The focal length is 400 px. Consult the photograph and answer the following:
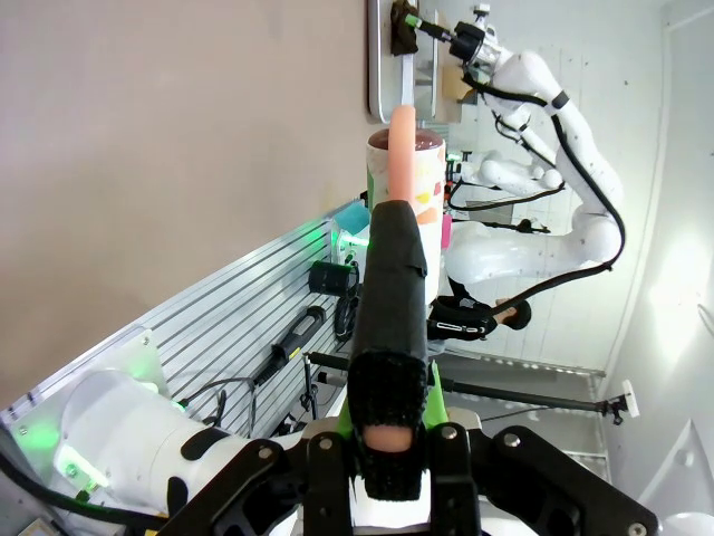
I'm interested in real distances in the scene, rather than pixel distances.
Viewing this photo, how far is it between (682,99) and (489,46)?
331.4 cm

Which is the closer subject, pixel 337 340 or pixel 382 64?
pixel 382 64

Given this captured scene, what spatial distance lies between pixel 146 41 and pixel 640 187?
4198mm

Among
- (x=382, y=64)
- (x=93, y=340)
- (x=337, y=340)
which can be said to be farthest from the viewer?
(x=337, y=340)

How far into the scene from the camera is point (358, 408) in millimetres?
99

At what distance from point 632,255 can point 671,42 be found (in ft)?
7.336

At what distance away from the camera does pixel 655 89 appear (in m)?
2.791

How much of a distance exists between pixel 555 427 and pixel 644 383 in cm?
106.9

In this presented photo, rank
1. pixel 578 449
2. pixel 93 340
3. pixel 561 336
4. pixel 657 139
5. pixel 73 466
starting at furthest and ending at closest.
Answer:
1. pixel 561 336
2. pixel 578 449
3. pixel 657 139
4. pixel 73 466
5. pixel 93 340

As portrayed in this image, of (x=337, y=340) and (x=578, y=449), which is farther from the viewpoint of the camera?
(x=578, y=449)

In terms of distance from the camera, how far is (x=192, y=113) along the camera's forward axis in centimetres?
32.0

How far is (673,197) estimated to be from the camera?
2.837m

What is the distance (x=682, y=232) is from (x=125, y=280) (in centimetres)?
377.2

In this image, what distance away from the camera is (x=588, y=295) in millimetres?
3830

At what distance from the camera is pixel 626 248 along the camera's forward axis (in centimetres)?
348.3

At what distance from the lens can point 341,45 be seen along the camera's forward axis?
0.571 metres

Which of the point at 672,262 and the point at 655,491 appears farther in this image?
the point at 672,262

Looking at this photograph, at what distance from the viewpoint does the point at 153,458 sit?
338 mm

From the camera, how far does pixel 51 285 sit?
0.220m

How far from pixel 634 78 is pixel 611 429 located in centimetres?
348.8

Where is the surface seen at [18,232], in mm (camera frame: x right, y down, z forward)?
(-221, -35, 187)

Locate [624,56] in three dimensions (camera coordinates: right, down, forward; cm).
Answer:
(245.6, -219.7, 280.0)

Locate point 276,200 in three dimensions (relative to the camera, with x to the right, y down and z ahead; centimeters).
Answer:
(-11.2, -11.1, 49.2)
